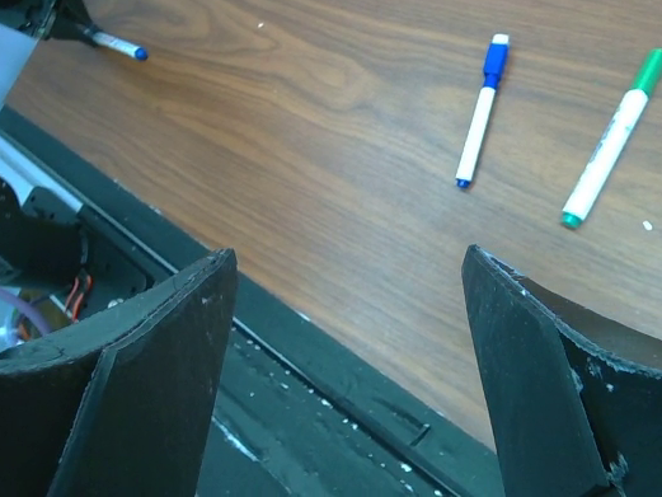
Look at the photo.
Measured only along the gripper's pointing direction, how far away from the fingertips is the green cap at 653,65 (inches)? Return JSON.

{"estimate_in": 6.9}

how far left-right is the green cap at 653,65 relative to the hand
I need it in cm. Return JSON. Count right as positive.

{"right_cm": 18.6}

